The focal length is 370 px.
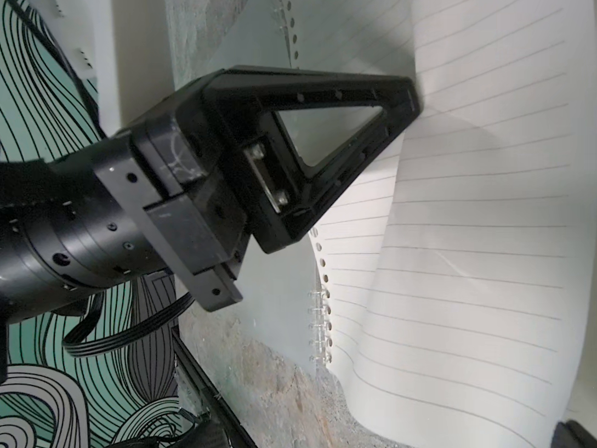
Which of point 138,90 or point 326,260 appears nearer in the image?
point 138,90

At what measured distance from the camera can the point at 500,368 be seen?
134 mm

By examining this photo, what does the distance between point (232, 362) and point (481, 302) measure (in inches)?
13.88

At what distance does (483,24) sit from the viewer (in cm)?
12.7

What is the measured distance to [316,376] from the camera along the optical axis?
0.887 ft

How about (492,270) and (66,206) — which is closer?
(492,270)

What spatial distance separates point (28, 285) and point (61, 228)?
0.03 metres

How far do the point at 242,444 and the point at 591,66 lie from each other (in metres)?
0.45

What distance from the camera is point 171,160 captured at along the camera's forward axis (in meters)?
0.12

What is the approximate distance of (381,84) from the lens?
0.496 ft

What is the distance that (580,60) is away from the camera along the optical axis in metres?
0.10

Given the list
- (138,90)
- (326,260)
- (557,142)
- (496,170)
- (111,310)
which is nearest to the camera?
(557,142)

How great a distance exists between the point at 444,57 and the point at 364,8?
0.198ft

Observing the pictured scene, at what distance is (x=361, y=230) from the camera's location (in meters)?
0.20

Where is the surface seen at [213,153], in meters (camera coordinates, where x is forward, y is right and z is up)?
(0.134, -0.027, 0.022)

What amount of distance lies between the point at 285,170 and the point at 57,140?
61.1cm

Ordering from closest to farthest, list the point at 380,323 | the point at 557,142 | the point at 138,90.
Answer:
the point at 557,142 < the point at 138,90 < the point at 380,323

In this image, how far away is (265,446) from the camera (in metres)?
0.38

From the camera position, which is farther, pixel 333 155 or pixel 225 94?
pixel 333 155

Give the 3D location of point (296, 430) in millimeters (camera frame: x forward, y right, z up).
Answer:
(312, 1, -160)

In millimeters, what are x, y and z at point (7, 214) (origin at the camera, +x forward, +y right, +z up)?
(169, -107, 3)

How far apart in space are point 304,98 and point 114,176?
0.07 meters

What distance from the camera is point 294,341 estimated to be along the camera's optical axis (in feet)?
0.96
